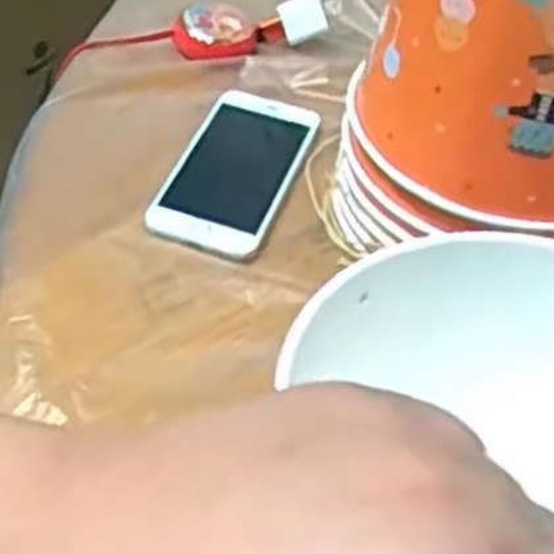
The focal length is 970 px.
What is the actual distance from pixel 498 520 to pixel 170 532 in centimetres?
7.2

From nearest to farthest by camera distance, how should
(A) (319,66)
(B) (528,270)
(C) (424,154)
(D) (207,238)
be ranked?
1. (B) (528,270)
2. (C) (424,154)
3. (D) (207,238)
4. (A) (319,66)

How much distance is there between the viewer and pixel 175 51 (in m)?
0.63

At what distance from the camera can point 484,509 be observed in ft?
0.70

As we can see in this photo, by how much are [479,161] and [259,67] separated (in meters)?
0.22

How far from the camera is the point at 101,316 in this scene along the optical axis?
486 mm

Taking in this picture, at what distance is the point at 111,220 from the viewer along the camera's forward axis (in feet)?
1.73

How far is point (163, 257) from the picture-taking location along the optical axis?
50.3cm

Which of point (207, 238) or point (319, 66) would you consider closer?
point (207, 238)

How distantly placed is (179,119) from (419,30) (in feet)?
0.65

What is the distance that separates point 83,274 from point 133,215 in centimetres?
5.5

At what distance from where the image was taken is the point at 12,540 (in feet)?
0.69

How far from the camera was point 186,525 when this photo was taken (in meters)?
0.21

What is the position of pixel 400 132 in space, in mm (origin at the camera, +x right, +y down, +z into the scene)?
(58, -69, 465)

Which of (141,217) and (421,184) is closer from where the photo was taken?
(421,184)

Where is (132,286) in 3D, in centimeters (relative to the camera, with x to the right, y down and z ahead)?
(-7.4, 0.5, 49.3)

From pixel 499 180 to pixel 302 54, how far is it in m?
0.23

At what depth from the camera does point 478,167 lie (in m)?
0.45

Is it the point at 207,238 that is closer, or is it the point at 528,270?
the point at 528,270

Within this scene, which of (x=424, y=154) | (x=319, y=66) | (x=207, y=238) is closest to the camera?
(x=424, y=154)

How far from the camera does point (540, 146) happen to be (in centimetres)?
43.6

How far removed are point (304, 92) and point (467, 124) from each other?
197 millimetres

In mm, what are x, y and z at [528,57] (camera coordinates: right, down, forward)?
(104, -91, 410)
